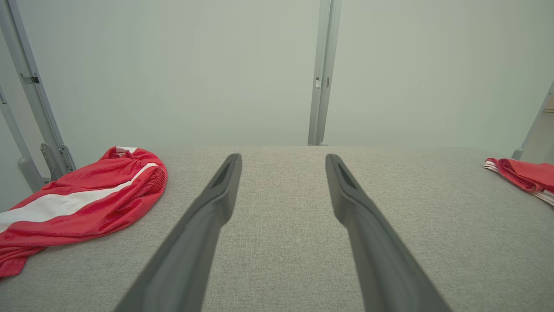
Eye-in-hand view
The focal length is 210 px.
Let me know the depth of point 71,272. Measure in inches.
8.7 inches, roughly.

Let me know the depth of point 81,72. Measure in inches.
28.1 inches, roughly.

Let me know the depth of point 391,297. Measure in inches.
2.1 inches, roughly.

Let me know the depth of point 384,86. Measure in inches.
31.8 inches, roughly.

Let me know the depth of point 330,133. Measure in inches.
34.7 inches, roughly.

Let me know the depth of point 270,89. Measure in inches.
30.7 inches, roughly.

